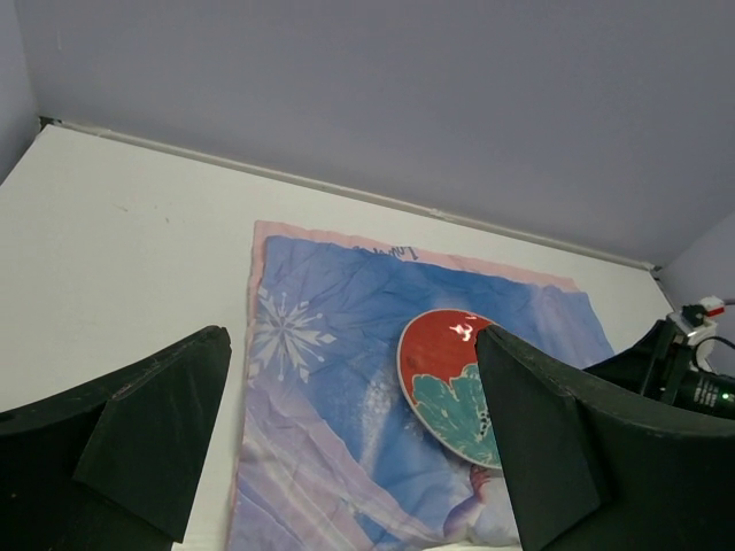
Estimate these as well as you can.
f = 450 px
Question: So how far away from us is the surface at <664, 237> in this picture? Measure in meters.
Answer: 0.90 m.

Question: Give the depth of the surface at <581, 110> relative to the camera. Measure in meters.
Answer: 0.68 m.

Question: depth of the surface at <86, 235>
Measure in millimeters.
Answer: 510 mm.

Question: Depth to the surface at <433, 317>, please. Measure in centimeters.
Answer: 59 cm.

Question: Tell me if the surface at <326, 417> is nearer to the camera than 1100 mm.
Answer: Yes.

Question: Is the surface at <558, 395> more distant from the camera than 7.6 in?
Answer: No.

